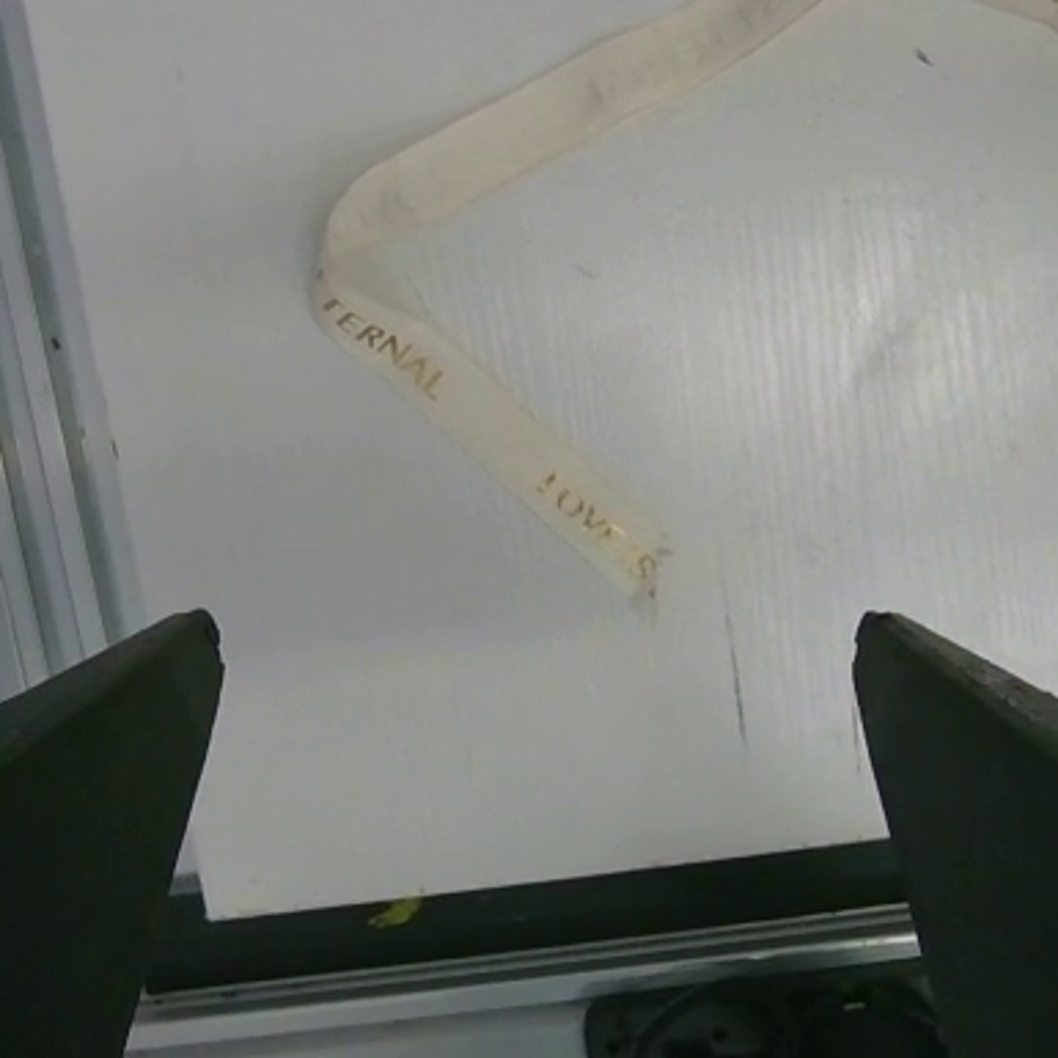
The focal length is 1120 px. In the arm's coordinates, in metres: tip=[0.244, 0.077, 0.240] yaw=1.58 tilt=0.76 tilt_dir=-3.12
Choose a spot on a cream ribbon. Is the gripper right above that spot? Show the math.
Cream ribbon: at (638, 70)
Spot straight below the gripper: (564, 480)
Gap right in the image ~ 0.023 m
Gap up in the image ~ 0.134 m
Image right, in the arm's axes = (cos(yaw), sin(yaw)) = (cos(1.58), sin(1.58)) = (-0.009, 1.000)
Image up, in the arm's axes = (-sin(yaw), cos(yaw)) = (-1.000, -0.009)
Move = gap right * image right + gap up * image up = 0.023 * (-0.009, 1.000) + 0.134 * (-1.000, -0.009) = (-0.134, 0.022) m
Target = tip + move = (0.244, 0.077) + (-0.134, 0.022) = (0.110, 0.099) m
Distance to move = sqrt((-0.134)**2 + 0.022**2) = 0.136 m
Lined up (within 0.02 m)? 0.136 >= 0.02, so no
